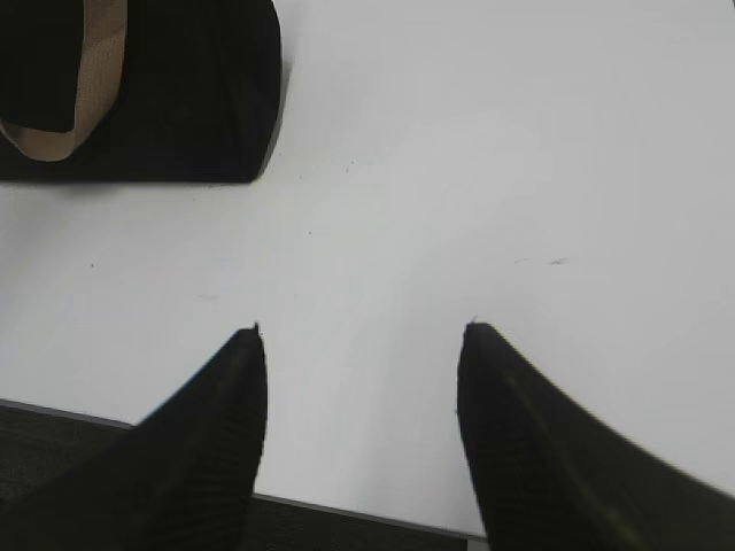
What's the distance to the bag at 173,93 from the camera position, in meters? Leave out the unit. 0.359
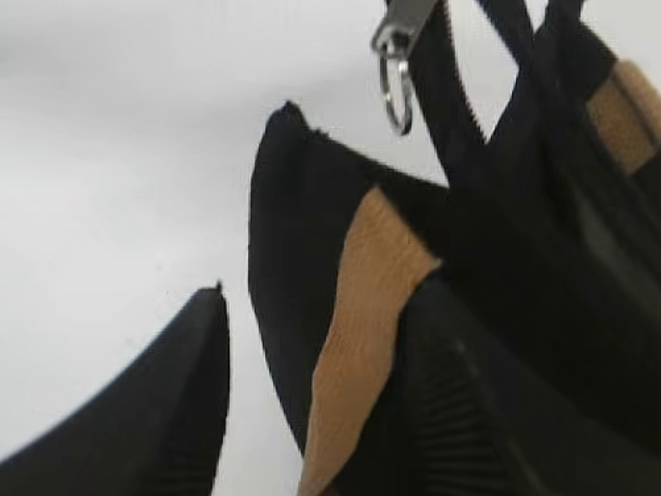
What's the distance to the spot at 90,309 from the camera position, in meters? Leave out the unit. 0.339
